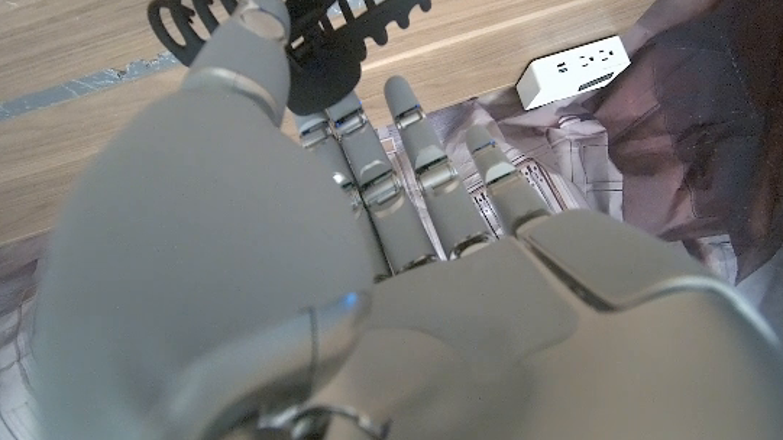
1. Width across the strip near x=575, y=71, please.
Maybe 0.068 meters.
